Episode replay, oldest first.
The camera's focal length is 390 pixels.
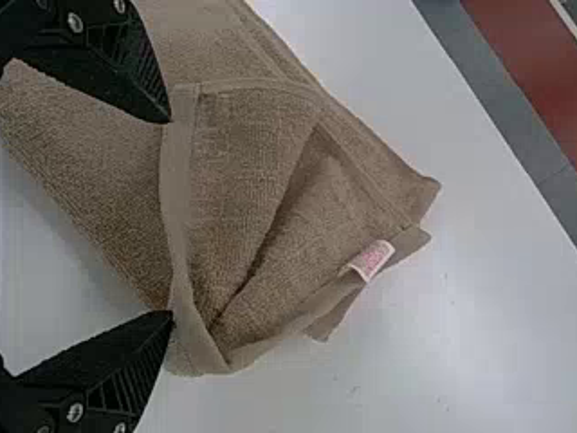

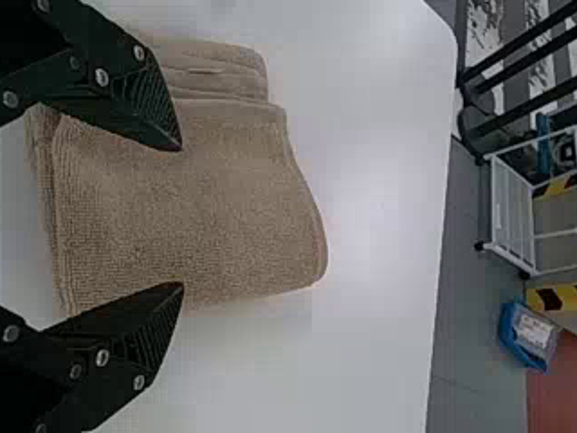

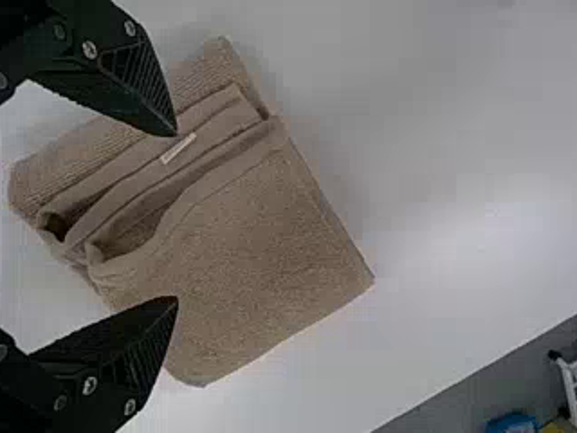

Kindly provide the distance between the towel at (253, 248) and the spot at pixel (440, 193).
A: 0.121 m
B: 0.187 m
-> B
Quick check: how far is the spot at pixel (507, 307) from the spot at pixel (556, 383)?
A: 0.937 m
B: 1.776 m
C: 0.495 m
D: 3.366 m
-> B
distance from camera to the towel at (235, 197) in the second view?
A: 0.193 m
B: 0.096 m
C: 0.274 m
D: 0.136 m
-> C
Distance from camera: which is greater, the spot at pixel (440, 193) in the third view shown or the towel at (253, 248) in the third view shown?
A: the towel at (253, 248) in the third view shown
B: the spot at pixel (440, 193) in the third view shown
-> B
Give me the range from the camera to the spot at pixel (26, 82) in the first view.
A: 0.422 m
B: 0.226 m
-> B
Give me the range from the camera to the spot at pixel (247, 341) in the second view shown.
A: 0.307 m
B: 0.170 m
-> A
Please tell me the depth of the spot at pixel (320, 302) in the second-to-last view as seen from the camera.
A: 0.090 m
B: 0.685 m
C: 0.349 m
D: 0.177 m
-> C
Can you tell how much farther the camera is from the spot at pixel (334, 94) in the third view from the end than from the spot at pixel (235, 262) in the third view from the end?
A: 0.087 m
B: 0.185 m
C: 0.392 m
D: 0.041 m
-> A
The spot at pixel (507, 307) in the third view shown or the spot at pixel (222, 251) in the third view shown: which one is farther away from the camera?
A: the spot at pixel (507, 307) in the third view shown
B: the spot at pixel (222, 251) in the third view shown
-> A
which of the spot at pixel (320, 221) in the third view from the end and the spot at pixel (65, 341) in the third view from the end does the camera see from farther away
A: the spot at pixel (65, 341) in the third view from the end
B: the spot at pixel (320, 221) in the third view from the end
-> B
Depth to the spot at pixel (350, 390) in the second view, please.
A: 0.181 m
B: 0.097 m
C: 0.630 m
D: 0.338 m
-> D
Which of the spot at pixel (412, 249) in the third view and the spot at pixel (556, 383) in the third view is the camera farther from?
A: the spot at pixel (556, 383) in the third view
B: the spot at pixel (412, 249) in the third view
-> A
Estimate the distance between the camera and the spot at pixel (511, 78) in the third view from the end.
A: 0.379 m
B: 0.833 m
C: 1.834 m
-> C
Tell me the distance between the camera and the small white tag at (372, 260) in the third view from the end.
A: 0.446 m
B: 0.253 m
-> B
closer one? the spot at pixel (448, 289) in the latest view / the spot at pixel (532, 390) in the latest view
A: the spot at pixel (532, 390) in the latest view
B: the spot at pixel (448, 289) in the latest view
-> B
